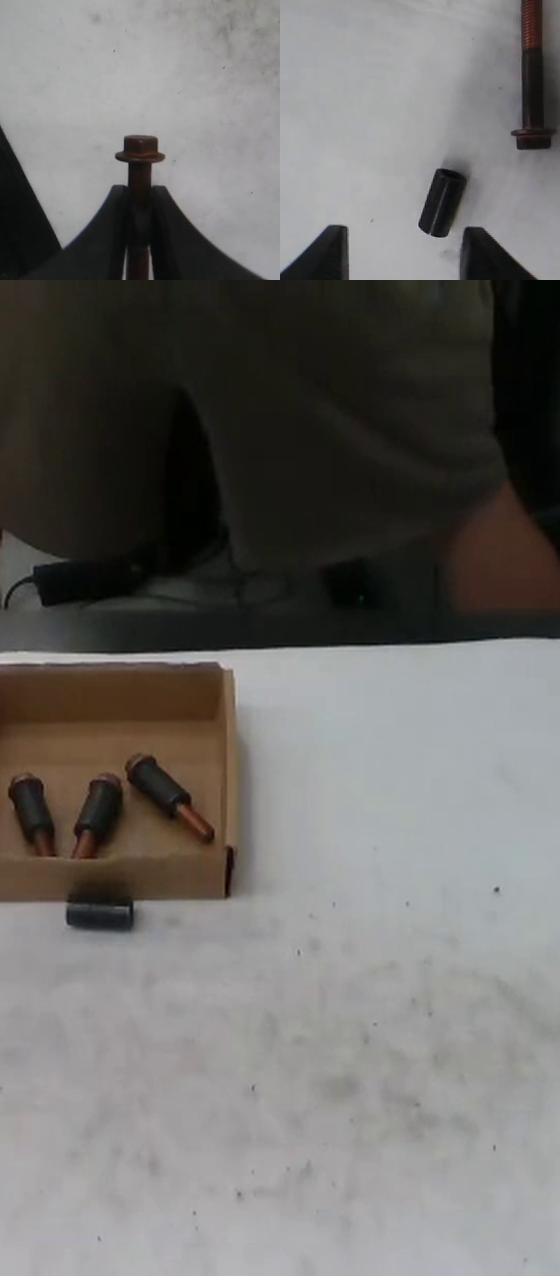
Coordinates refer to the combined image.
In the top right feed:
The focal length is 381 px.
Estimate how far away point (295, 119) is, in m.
0.264
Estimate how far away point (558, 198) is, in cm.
18.5
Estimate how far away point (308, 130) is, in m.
0.259
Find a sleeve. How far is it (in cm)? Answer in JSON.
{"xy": [443, 202], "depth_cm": 20.1}
